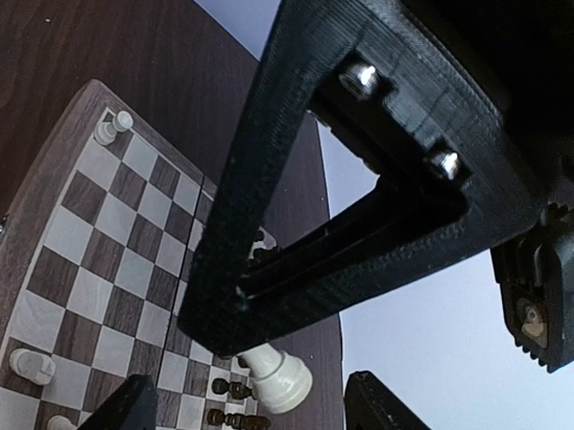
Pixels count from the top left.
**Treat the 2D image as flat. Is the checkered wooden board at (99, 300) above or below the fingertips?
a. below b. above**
b

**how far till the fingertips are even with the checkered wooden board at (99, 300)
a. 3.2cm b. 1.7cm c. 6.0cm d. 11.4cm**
d

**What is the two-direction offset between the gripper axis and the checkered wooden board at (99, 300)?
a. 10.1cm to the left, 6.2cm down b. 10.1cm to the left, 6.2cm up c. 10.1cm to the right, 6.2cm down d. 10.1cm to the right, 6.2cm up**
a

